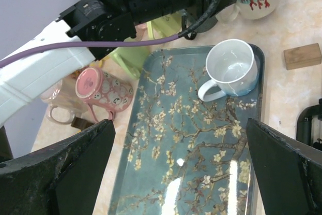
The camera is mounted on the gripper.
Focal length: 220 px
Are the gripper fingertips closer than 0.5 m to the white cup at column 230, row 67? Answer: yes
